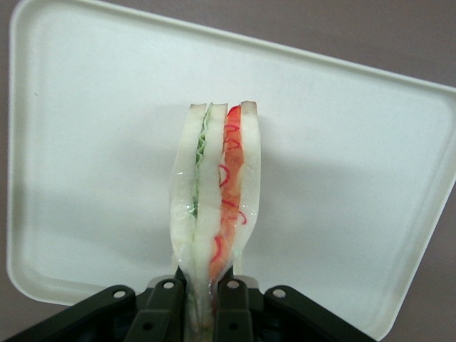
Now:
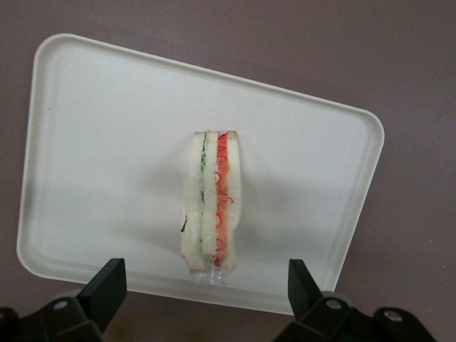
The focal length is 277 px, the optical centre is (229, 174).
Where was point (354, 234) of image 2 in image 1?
[423, 249]
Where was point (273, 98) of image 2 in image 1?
[326, 74]
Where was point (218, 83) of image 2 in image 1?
[254, 55]
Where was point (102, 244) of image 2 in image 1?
[110, 261]
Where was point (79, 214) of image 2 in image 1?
[81, 226]
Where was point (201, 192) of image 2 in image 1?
moved
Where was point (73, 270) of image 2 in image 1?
[77, 291]
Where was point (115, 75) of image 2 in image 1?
[119, 48]
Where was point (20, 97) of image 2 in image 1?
out of view
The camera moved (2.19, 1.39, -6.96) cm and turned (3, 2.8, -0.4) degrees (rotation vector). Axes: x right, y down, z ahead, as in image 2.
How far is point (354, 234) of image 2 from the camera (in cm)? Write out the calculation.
In image 1: (423, 249)
Lens distortion: small
With the camera's turn undone = (423, 249) rotated by (-3, -2.8, 0.4) degrees = (406, 263)
Parallax in x = 406 − 354 = 52 px
Pixels from centre = 406 − 229 = 177 px
Depth = (focal length × move right − pixels from centre × move ahead) ÷ parallax = (277 × 2.19 − 177 × (-6.96)) ÷ 52 = (606.63 − (-1231.92)) ÷ 52 = 1838.55 ÷ 52 = 35.4 cm
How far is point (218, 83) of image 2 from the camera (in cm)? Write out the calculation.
In image 1: (254, 55)
Lens distortion: small
With the camera's turn undone = (254, 55) rotated by (-3, -2.8, 0.4) degrees = (241, 72)
Parallax in x = 241 − 218 = 23 px
Pixels from centre = 241 − 229 = 12 px
Depth = (focal length × move right − pixels from centre × move ahead) ÷ parallax = (277 × 2.19 − 12 × (-6.96)) ÷ 23 = (606.63 − (-83.52)) ÷ 23 = 690.15 ÷ 23 = 30.0 cm
